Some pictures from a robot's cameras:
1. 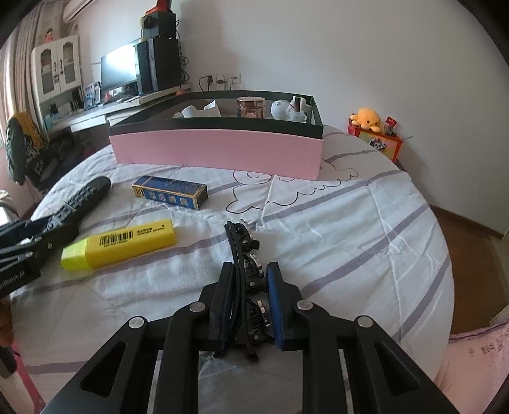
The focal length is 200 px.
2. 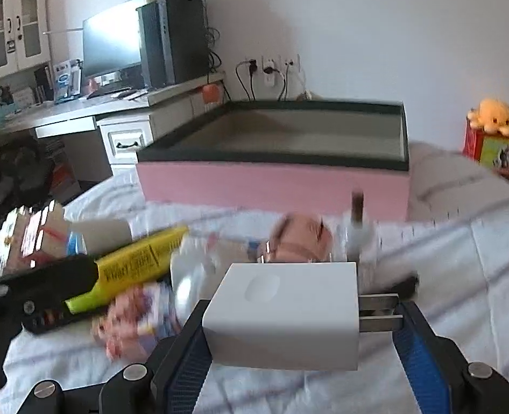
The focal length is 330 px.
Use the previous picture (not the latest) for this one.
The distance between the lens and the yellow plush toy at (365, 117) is 0.92 m.
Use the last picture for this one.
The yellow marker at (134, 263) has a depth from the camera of 0.21 m.
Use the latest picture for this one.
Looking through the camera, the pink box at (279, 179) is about 0.29 m away.
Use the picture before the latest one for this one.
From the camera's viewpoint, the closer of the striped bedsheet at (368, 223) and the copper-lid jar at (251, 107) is the striped bedsheet.
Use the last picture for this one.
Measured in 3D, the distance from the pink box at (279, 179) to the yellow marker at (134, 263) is 0.14 m.
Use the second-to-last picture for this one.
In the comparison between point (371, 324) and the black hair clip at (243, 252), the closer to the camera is point (371, 324).
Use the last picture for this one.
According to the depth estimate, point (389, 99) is 1.24 m from the camera.
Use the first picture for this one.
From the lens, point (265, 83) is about 1.11 m away.
